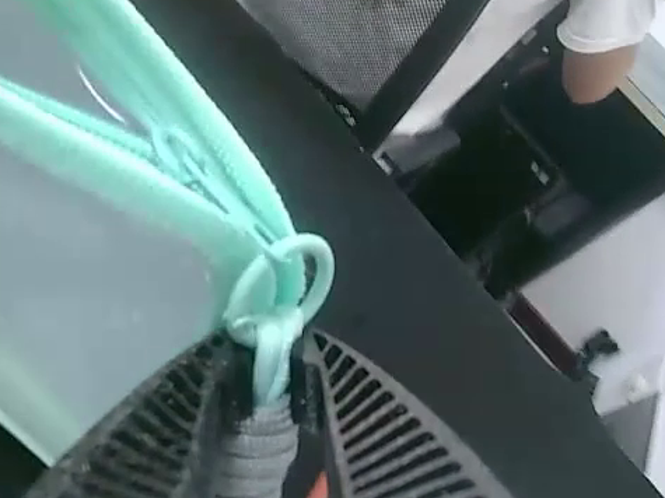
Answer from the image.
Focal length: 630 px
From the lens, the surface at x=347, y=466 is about 3 inches away.
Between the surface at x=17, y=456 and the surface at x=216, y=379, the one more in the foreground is the surface at x=216, y=379.
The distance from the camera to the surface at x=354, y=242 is 18 inches.
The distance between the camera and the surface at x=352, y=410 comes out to 4 inches.
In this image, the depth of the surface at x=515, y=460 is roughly 16 inches.
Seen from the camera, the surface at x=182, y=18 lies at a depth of 19 inches.
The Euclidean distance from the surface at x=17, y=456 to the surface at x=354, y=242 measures 10 inches.
